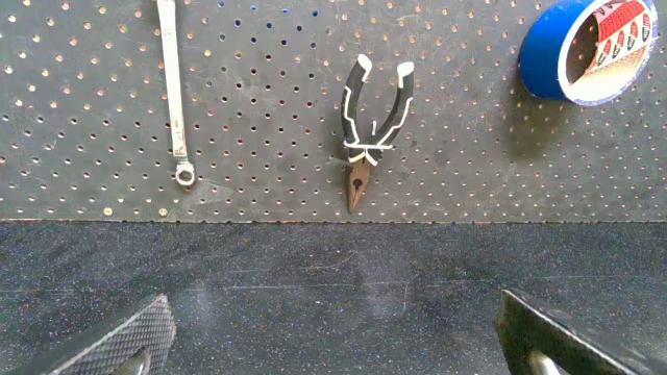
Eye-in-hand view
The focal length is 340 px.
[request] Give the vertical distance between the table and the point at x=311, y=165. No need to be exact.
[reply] It's 7 cm up.
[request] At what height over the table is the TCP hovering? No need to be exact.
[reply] I'd estimate 15 cm.
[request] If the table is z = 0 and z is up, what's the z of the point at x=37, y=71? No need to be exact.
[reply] Its height is 14 cm.
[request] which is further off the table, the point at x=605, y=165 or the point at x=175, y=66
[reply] The point at x=175, y=66 is higher.
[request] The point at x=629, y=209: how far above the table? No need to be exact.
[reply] It's 2 cm up.
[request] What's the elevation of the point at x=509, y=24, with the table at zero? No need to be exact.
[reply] Its height is 22 cm.
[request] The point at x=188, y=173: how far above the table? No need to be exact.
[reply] Its height is 6 cm.
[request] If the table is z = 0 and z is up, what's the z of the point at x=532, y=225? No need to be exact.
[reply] It's 0 cm up.
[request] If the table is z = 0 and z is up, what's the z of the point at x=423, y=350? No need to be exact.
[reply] Its height is 0 cm.
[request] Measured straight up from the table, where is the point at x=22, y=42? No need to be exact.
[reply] Its height is 16 cm.
